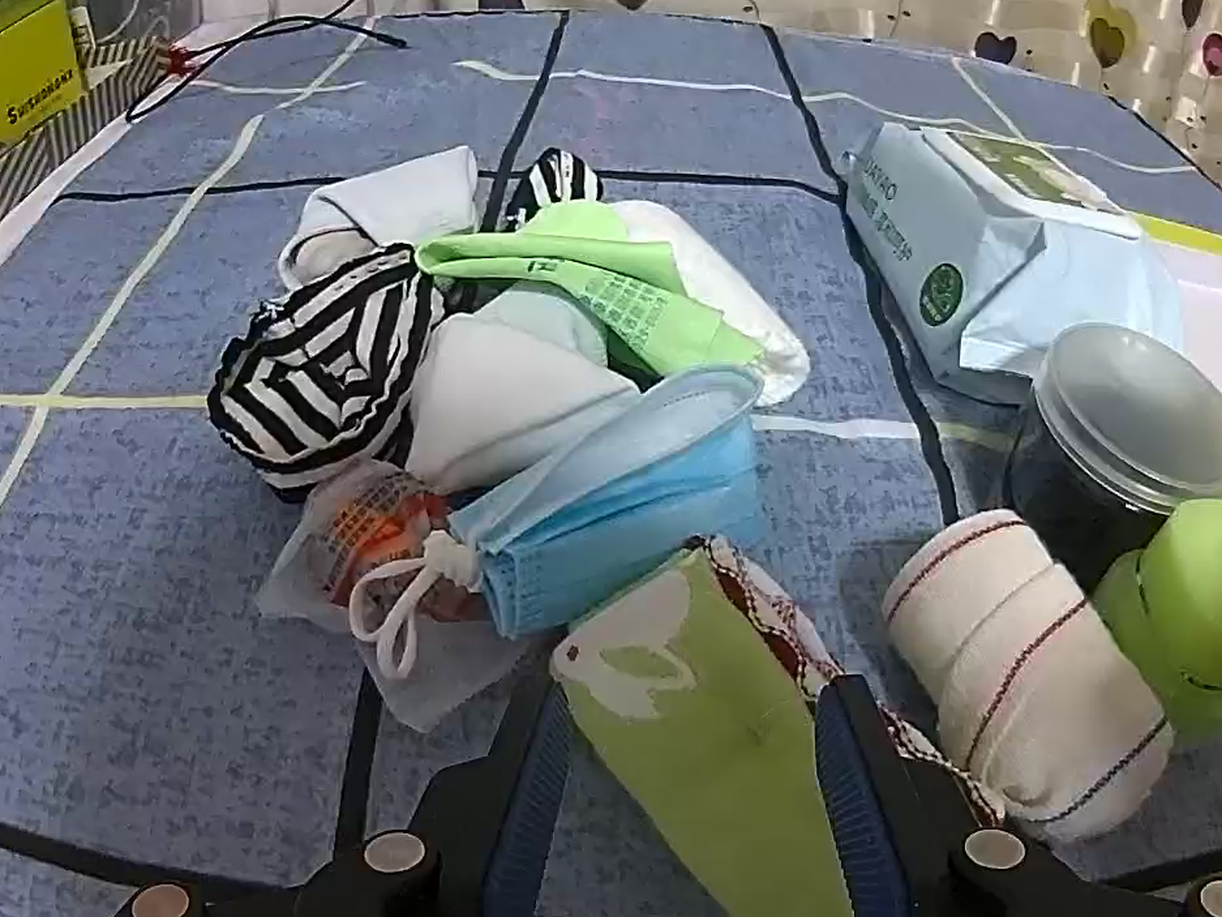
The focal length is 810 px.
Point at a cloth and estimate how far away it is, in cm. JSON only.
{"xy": [678, 693], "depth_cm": 15.3}
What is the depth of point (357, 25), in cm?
47.2
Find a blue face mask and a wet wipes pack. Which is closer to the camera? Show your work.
Blue face mask: pixel (584, 522), depth ≈ 16.6 cm
Wet wipes pack: pixel (990, 240), depth ≈ 23.1 cm
Comparison: 16.6 < 23.1
Closer to the camera: blue face mask
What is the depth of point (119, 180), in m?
0.309
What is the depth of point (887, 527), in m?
0.212
